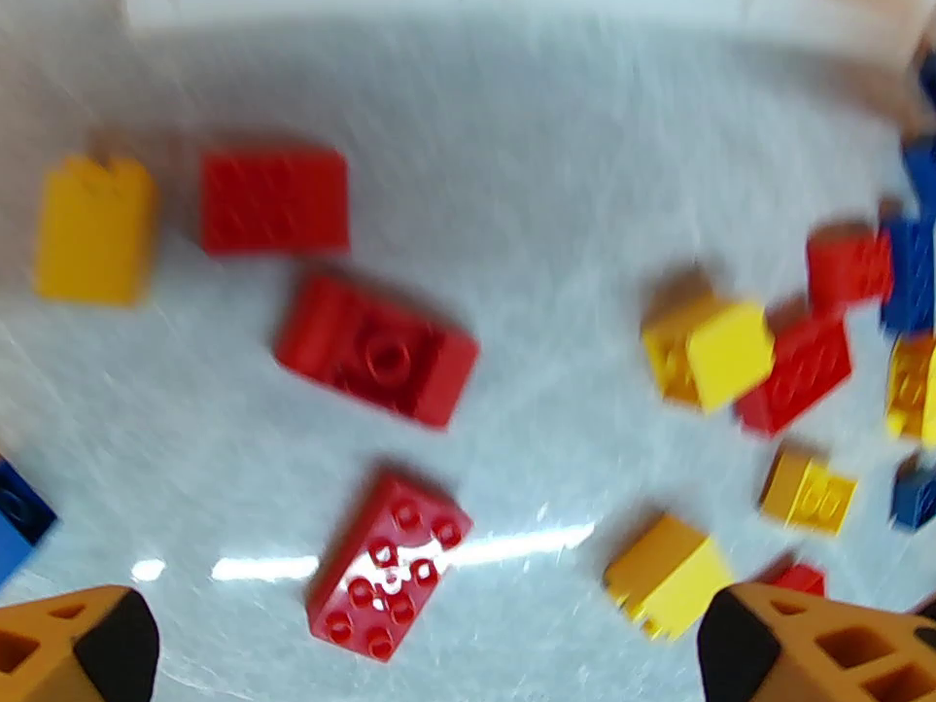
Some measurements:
Q: If the arm slides the red lego @ (373, 587) to the right in the image, does that move it away from or toward the yellow brick @ (97, 225)?
A) away from
B) toward
A: A
Q: If a detector's box for the studs-up red brick @ (270, 200) landed squarely on the yellow brick @ (97, 225), is the box displaced to the right or left of where it belongs?
A) left
B) right
A: A
